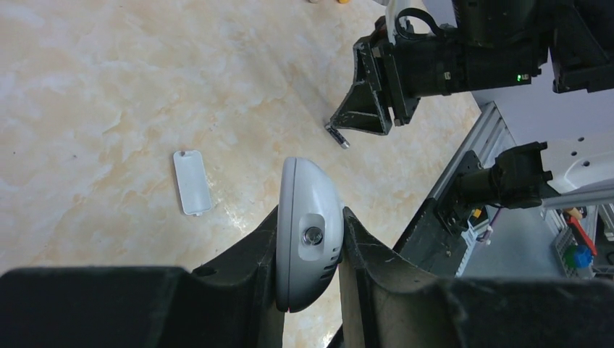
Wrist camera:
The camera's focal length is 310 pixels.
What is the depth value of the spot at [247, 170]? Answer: 33.4 cm
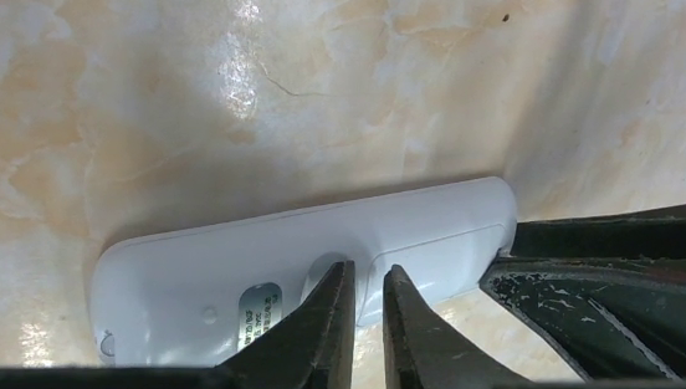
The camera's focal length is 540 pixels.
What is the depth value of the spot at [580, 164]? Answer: 22.8 cm
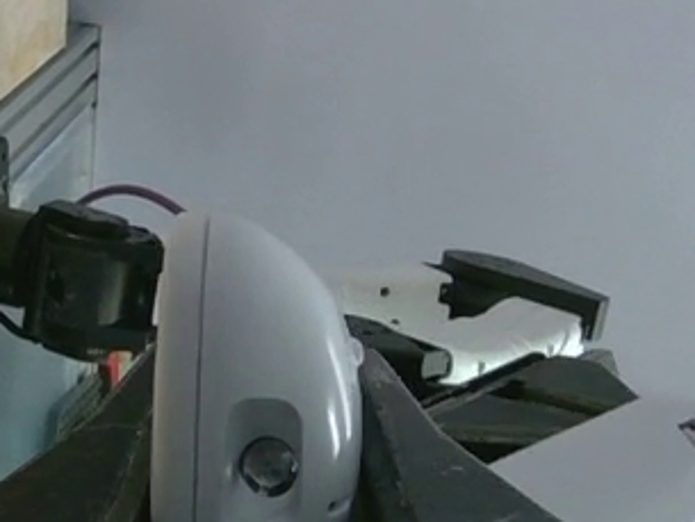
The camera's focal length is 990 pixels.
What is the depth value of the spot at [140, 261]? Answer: 56.9 cm
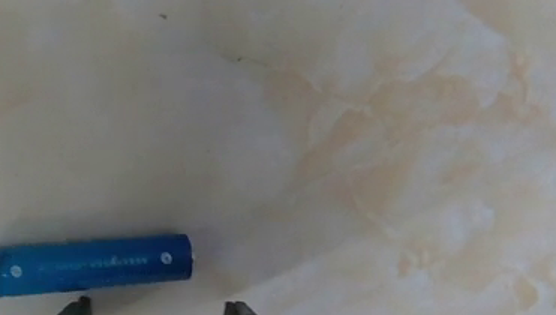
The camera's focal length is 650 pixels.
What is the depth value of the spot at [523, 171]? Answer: 17.0 cm
